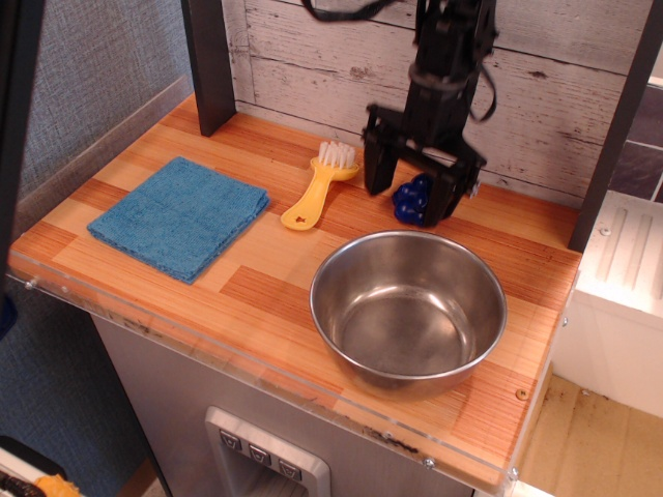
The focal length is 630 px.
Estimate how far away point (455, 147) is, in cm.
44.3
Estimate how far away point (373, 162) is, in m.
0.480
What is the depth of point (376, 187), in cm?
50.1
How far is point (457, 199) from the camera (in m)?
0.472
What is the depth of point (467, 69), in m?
0.414
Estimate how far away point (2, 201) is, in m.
0.160
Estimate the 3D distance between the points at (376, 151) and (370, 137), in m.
0.012
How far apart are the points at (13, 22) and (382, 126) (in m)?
0.352
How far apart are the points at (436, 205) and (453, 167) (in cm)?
3.1
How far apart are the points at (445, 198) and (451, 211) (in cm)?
3.5
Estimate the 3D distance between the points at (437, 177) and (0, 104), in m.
0.334
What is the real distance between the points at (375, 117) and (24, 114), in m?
0.346
